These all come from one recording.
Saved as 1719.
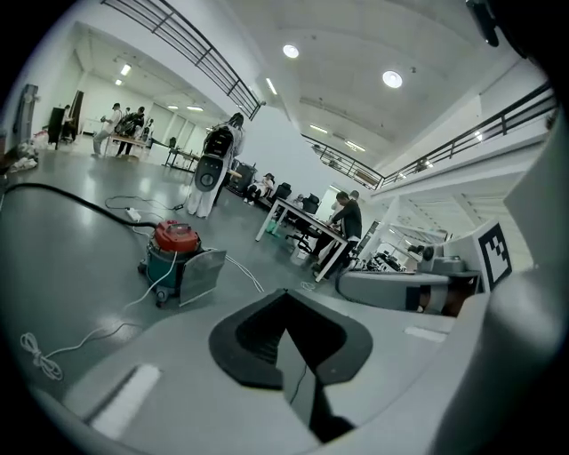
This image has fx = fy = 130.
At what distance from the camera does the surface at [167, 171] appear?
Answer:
The distance between the lens and the surface at [167, 171] is 269 cm.
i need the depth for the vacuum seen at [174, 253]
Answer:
The vacuum seen at [174, 253] sits 56 cm from the camera.
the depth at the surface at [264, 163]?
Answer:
In camera coordinates, the surface at [264, 163] has a depth of 446 cm.
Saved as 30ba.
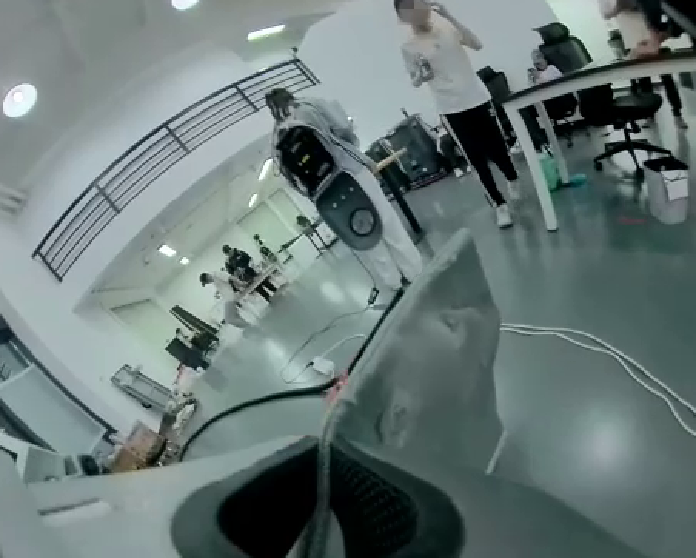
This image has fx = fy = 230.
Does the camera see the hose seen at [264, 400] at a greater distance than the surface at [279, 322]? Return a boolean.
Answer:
false
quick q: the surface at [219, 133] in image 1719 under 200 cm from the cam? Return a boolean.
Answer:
true
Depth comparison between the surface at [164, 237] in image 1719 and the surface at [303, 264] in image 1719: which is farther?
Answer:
Of the surface at [164, 237] in image 1719 and the surface at [303, 264] in image 1719, the one with the larger depth is the surface at [303, 264] in image 1719.
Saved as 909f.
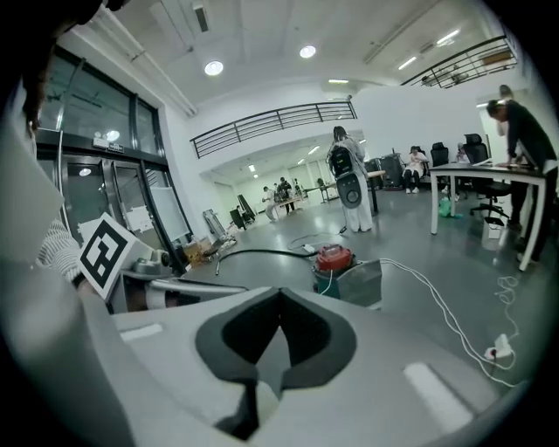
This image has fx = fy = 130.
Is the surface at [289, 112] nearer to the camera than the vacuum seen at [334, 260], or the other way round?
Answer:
Looking at the vacuum seen at [334, 260] and the surface at [289, 112], what sits nearer the lens is the vacuum seen at [334, 260].
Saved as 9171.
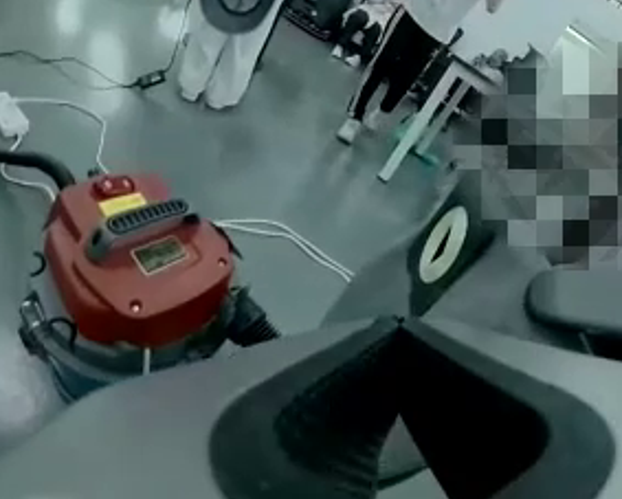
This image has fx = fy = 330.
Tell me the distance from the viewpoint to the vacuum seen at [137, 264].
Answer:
Measured from the camera, the vacuum seen at [137, 264] is 39 cm away.
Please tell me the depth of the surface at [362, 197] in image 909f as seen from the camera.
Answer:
The surface at [362, 197] in image 909f appears at a camera distance of 160 cm.
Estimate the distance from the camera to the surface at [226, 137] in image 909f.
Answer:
The estimated depth of the surface at [226, 137] in image 909f from the camera is 376 cm.
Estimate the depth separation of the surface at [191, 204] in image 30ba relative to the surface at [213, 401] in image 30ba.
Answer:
Relative to the surface at [213, 401] in image 30ba, the surface at [191, 204] in image 30ba is further back by 178 cm.
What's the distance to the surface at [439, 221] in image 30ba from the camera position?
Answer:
The camera is separated from the surface at [439, 221] in image 30ba by 226 cm.
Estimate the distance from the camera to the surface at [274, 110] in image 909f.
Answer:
From the lens, the surface at [274, 110] in image 909f is about 369 cm away.
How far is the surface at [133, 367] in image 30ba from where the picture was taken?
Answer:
The camera is separated from the surface at [133, 367] in image 30ba by 251 cm.
